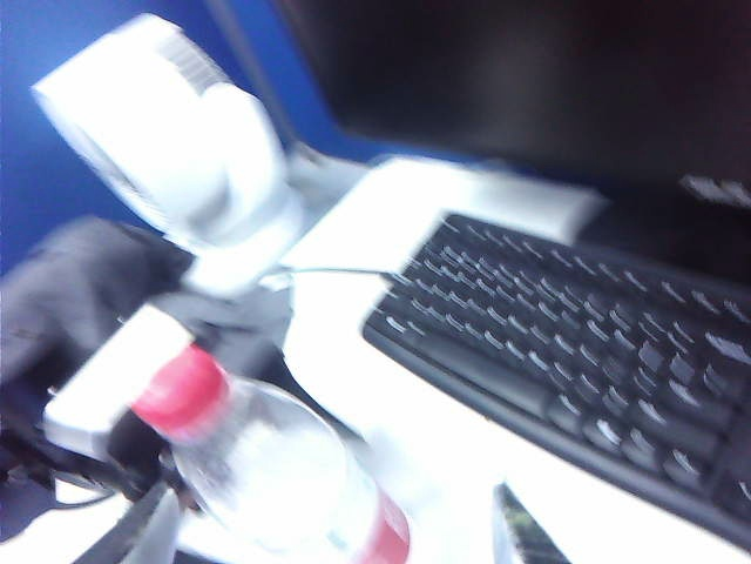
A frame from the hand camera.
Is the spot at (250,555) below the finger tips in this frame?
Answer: yes
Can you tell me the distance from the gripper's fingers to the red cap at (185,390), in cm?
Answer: 12.2cm
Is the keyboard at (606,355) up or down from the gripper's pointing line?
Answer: down
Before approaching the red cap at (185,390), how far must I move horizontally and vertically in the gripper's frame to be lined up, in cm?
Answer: 6.6cm to the left; 5.8cm down
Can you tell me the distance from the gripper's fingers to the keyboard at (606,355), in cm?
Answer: 30.7cm
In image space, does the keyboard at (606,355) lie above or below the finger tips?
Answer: above
